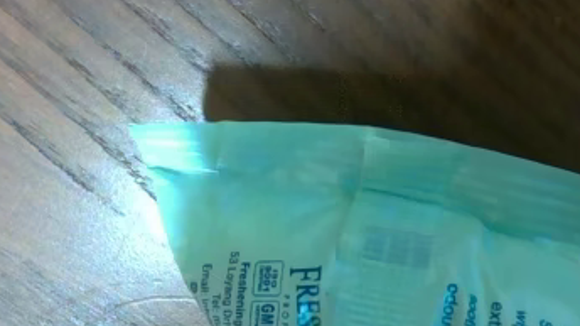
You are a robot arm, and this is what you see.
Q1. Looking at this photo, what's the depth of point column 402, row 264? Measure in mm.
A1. 76 mm.

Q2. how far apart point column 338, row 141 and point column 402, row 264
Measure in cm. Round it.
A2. 2 cm.

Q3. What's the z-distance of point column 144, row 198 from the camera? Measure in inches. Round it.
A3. 4 in.

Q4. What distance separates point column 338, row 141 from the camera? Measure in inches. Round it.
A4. 3 in.

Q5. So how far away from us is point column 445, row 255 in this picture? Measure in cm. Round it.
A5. 8 cm.

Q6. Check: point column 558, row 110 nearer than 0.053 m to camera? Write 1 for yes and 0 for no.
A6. 0

